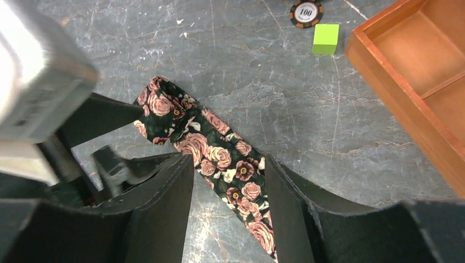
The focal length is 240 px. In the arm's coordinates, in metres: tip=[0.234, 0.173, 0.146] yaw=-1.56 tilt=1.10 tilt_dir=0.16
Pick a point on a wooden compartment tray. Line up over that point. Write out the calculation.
Wooden compartment tray: pixel (406, 47)
Spot straight below the gripper: (262, 167)
Gap right in the picture ≈ 0.160 m
Gap up in the picture ≈ 0.127 m
Picture right, in the arm's axes = (cos(yaw), sin(yaw)) = (cos(-1.56), sin(-1.56)) = (0.011, -1.000)
Picture up, in the arm's axes = (-sin(yaw), cos(yaw)) = (1.000, 0.011)
Move = gap right * picture right + gap up * picture up = 0.160 * (0.011, -1.000) + 0.127 * (1.000, 0.011) = (0.129, -0.159) m
Goal = tip + move = (0.234, 0.173) + (0.129, -0.159) = (0.363, 0.014) m
Distance to move = sqrt(0.129^2 + (-0.159)^2) = 0.205 m
Lined up before moving (within 0.02 m)? 0.205 >= 0.02, so no
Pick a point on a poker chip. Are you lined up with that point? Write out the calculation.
Poker chip: pixel (305, 15)
Spot straight below the gripper: (262, 167)
Gap right in the picture ≈ 0.059 m
Gap up in the picture ≈ 0.186 m
Picture right, in the arm's axes = (cos(yaw), sin(yaw)) = (cos(-1.56), sin(-1.56)) = (0.011, -1.000)
Picture up, in the arm's axes = (-sin(yaw), cos(yaw)) = (1.000, 0.011)
Move = gap right * picture right + gap up * picture up = 0.059 * (0.011, -1.000) + 0.186 * (1.000, 0.011) = (0.187, -0.057) m
Goal = tip + move = (0.234, 0.173) + (0.187, -0.057) = (0.421, 0.116) m
Distance to move = sqrt(0.187^2 + (-0.057)^2) = 0.195 m
Lined up (within 0.02 m)? 0.195 >= 0.02, so no
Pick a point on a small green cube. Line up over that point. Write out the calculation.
Small green cube: pixel (327, 30)
Spot straight below the gripper: (262, 167)
Gap right in the picture ≈ 0.079 m
Gap up in the picture ≈ 0.148 m
Picture right, in the arm's axes = (cos(yaw), sin(yaw)) = (cos(-1.56), sin(-1.56)) = (0.011, -1.000)
Picture up, in the arm's axes = (-sin(yaw), cos(yaw)) = (1.000, 0.011)
Move = gap right * picture right + gap up * picture up = 0.079 * (0.011, -1.000) + 0.148 * (1.000, 0.011) = (0.149, -0.077) m
Goal = tip + move = (0.234, 0.173) + (0.149, -0.077) = (0.383, 0.096) m
Distance to move = sqrt(0.149^2 + (-0.077)^2) = 0.168 m
Lined up before moving (within 0.02 m)? 0.168 >= 0.02, so no
